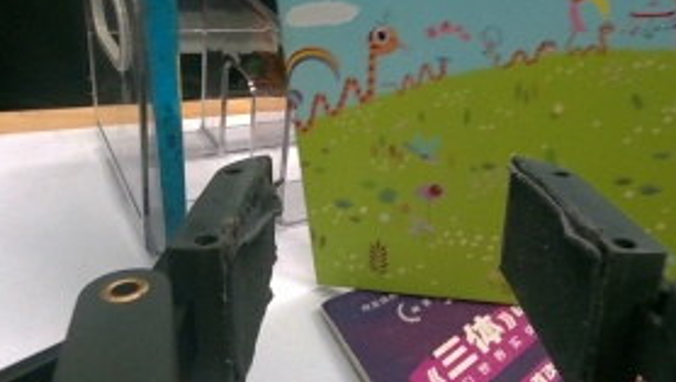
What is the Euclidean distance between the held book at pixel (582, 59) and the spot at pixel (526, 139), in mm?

42

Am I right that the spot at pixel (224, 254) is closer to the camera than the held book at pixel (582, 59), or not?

yes

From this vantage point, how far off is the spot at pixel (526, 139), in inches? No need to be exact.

10

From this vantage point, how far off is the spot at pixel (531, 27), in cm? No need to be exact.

22

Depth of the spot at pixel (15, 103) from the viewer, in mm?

1539

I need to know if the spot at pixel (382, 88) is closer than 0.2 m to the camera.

no

